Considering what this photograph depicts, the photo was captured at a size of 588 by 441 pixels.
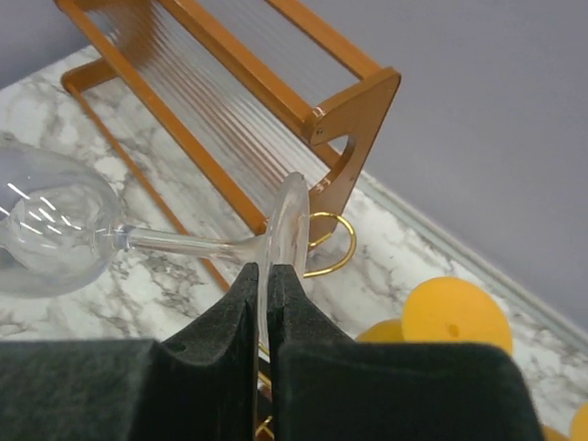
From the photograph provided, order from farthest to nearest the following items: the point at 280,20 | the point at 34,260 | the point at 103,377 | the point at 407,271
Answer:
1. the point at 407,271
2. the point at 280,20
3. the point at 34,260
4. the point at 103,377

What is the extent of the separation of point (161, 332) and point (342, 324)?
238 millimetres

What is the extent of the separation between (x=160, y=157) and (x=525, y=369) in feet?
2.036

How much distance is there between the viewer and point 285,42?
40.3 centimetres

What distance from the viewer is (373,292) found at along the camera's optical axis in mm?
566

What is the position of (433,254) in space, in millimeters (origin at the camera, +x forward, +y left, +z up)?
(609, -214, -52)

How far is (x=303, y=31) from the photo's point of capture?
38.2cm

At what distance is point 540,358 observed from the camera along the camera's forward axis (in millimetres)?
546

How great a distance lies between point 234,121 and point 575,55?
48.4cm

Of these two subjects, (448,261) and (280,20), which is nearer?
(280,20)

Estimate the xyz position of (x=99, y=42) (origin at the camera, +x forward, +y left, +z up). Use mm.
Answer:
(523, 263, 240)

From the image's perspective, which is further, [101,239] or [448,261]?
[448,261]

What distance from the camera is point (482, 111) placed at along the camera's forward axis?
477 mm

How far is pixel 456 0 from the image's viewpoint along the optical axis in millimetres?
419

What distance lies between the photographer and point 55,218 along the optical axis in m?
0.154

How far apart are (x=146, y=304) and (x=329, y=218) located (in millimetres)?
266

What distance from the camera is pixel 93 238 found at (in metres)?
0.162
